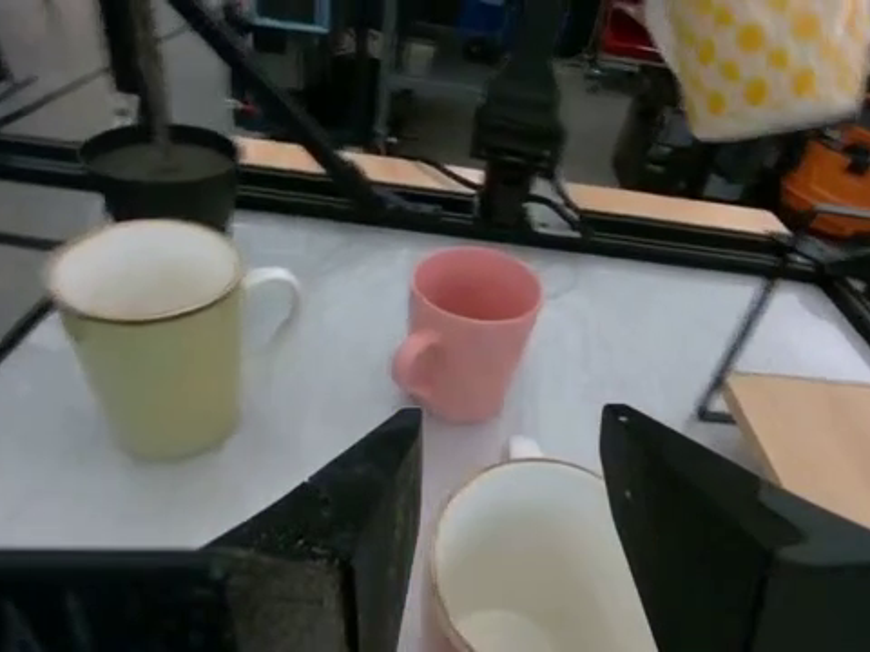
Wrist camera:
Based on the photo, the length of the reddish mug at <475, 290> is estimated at 11.7 cm.
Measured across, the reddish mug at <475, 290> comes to 7.5 cm.
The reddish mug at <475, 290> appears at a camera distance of 40.9 cm.
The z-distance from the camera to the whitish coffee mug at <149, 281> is 30.0 cm.
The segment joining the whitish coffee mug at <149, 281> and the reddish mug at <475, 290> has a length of 20.3 cm.
